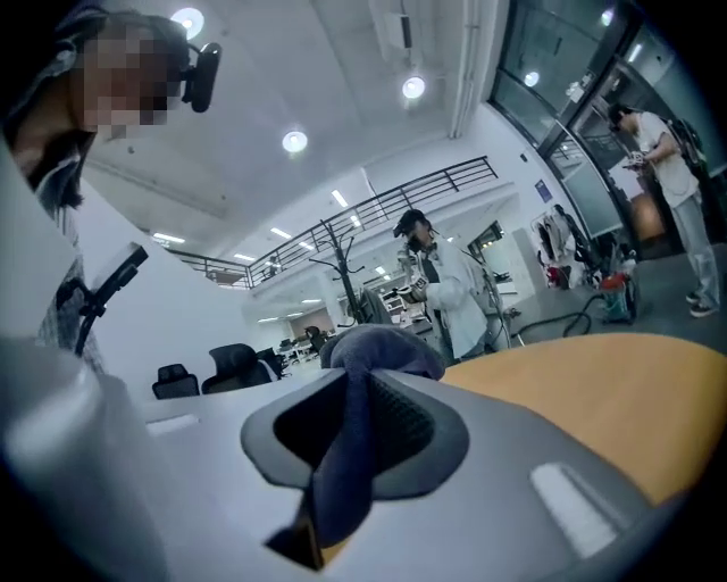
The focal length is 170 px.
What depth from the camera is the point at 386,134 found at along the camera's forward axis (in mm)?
3226

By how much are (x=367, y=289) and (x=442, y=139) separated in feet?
16.66

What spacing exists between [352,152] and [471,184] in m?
2.92

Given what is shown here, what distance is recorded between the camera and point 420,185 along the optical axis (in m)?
3.55

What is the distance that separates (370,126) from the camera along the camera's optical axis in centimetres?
298.4

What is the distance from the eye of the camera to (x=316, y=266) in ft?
13.34

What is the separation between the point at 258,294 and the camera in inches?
184.69

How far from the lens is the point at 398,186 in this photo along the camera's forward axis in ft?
12.19

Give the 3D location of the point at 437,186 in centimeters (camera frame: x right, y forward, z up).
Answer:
(174.6, 343.0, 227.6)

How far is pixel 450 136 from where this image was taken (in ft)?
11.00

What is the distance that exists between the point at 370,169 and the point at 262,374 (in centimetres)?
483.0

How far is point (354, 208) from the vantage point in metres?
4.06

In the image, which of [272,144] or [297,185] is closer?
[272,144]

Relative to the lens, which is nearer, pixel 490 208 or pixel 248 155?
pixel 248 155

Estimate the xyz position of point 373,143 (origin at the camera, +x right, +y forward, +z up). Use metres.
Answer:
(0.273, 3.400, 3.395)

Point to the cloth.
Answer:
(360, 375)

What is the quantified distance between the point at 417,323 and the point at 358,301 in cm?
109.4
